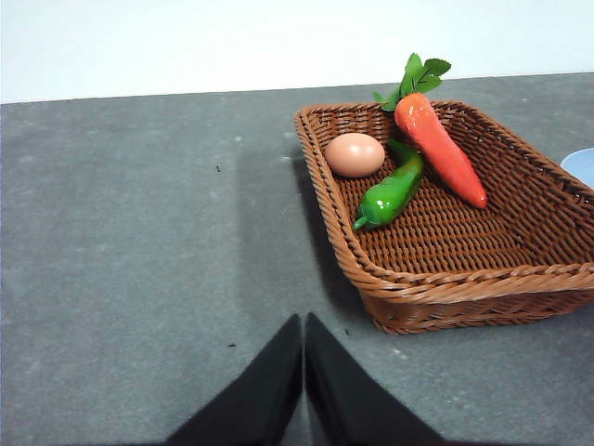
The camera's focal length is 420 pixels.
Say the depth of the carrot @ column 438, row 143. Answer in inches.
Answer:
approx. 16.0 inches
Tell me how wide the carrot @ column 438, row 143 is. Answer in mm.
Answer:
approx. 29 millimeters
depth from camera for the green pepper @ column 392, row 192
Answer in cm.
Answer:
approx. 34.6 centimeters
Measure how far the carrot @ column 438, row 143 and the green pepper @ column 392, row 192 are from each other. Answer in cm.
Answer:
approx. 9.7 centimeters
